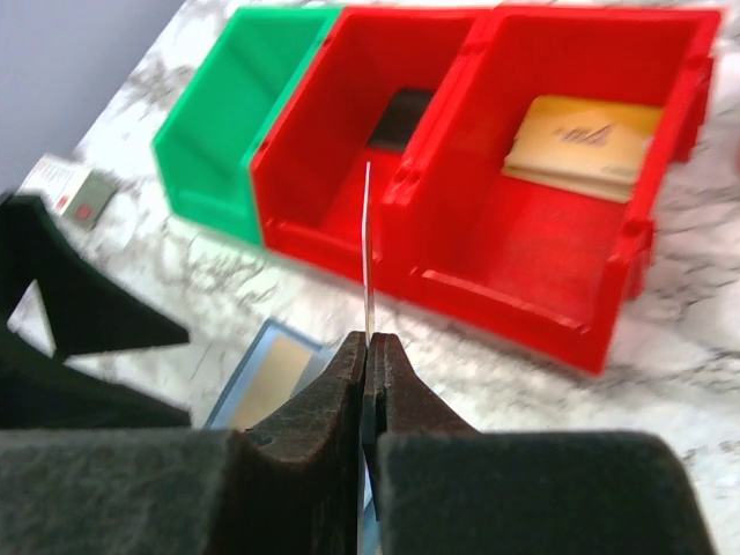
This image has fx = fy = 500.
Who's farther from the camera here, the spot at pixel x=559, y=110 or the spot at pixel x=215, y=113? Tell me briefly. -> The spot at pixel x=215, y=113, by depth.
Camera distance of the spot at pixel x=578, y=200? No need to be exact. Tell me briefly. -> About 30 centimeters from the camera.
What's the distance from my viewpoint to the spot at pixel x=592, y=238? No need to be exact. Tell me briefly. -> Around 29 centimeters.
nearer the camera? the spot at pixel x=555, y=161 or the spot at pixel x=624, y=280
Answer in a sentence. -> The spot at pixel x=624, y=280 is closer.
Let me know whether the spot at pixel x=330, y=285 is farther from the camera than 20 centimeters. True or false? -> true
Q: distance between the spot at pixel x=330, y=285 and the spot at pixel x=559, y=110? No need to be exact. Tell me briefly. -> 20 centimeters or so.
